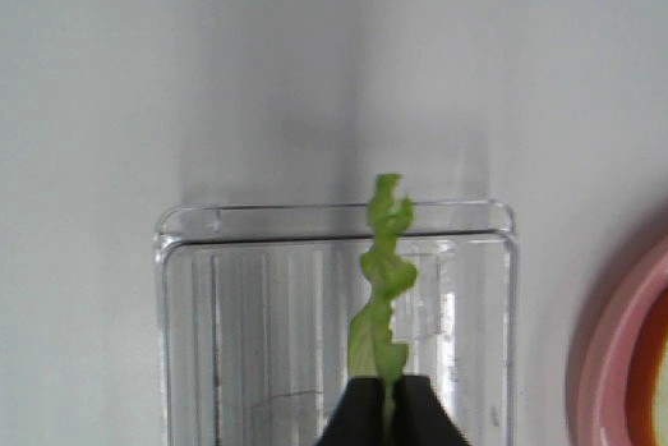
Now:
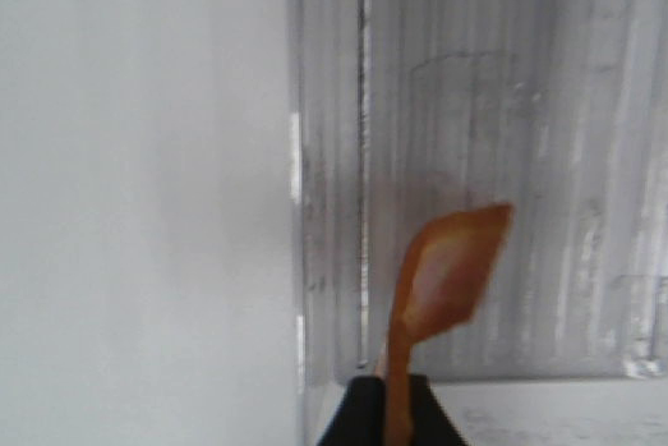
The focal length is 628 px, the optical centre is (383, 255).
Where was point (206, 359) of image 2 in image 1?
out of view
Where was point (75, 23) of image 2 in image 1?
[3, 399]
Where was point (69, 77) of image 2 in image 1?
out of view
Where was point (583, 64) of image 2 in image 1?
hidden
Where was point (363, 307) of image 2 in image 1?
out of view
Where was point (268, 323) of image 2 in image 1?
out of view
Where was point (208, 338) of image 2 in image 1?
out of view
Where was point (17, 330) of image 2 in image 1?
out of view
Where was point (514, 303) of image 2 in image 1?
out of view
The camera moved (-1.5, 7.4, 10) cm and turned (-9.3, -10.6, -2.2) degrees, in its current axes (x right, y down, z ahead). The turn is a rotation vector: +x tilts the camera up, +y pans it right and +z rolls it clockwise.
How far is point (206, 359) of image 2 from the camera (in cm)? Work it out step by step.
Same point in image 1: out of view, so can't triangulate
Depth by eye ≈ 20.7 cm
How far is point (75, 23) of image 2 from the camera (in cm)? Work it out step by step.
Same point in image 1: (3, 399)
Lens distortion: small
Corrected for the turn = (3, 399) rotated by (9.3, 10.6, 2.2) degrees = (150, 276)
Parallax in y = 276 − 23 = 253 px
Pixels from centre = 276 − 255 = 21 px
Depth = (focal length × move down − pixels from centre × move ahead) / parallax = (628 × 7.4 − 21 × 10) / 253 = (4647.2 − 210) / 253 = 4437.2 / 253 = 17.5 cm
